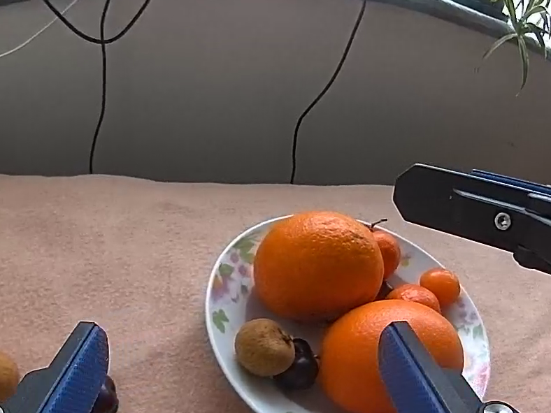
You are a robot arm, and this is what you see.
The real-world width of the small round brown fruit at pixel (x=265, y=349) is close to 2.9 centimeters.
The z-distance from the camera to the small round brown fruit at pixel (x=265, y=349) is 19.1 centimeters.
